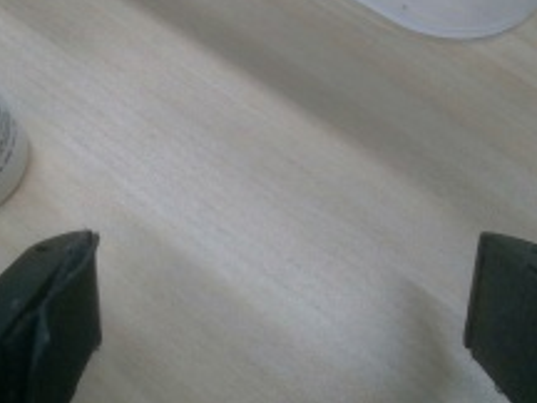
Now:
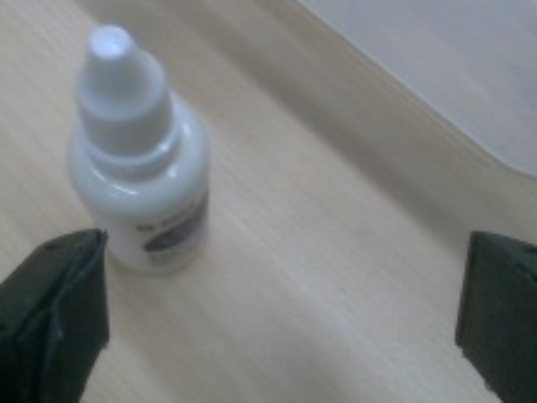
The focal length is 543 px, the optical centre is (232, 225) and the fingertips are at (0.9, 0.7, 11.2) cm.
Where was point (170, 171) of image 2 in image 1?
out of view
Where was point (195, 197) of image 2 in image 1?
out of view
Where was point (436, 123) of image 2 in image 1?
out of view
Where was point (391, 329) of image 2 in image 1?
[279, 248]
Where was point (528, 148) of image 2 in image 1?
[435, 5]
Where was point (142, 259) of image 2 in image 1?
out of view
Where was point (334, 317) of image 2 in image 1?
[202, 243]
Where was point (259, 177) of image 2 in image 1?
[99, 84]
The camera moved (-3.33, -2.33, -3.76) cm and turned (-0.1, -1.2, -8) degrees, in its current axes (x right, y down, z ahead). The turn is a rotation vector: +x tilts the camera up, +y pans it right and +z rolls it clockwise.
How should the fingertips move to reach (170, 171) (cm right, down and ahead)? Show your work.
Match in image 1: out of view, so can't triangulate
Depth by eye ≈ 10.7 cm
Right of the camera = (x - centre x) × depth / focal length = (170 - 232) × 10.7 / 543 = -1.2 cm
Down from the camera = (y - centre y) × depth / focal length = (171 - 225) × 10.7 / 543 = -1.1 cm
Offset = (right, down, depth) - fingertips = (-1.2, -1.1, 10.7) - (0.9, 0.7, 11.2) = (-2.1, -1.8, -0.5) cm
Between the fingers? maybe
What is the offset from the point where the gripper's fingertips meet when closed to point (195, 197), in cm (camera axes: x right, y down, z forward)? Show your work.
Match in image 1: out of view, so can't triangulate
Depth by eye ≈ 11.8 cm
Right of the camera = (x - centre x) × depth / focal length = (195 - 232) × 11.8 / 543 = -0.8 cm
Down from the camera = (y - centre y) × depth / focal length = (197 - 225) × 11.8 / 543 = -0.6 cm
Offset = (right, down, depth) - fingertips = (-0.8, -0.6, 11.8) - (0.9, 0.7, 11.2) = (-1.7, -1.3, 0.6) cm
Between the fingers? maybe
